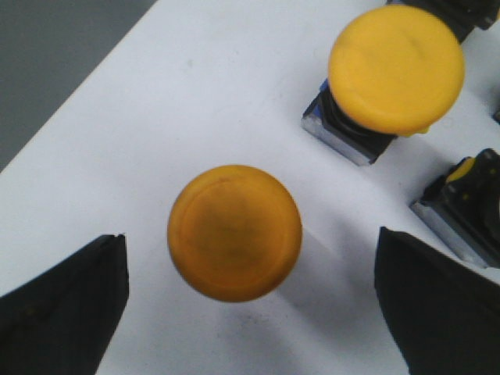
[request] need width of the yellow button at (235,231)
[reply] ~3.8 cm.
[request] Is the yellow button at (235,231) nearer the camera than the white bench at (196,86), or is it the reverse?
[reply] The yellow button.
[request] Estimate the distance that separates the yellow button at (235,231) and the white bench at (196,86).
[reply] ~10.5 cm.
